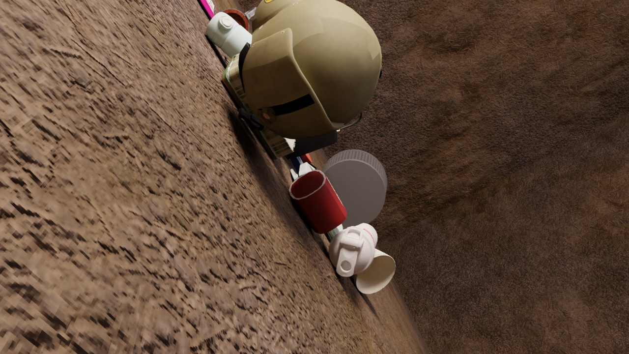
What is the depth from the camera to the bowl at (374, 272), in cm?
113.2
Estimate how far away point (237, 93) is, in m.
0.87
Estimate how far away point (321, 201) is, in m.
0.88
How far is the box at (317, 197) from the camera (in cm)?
106.5
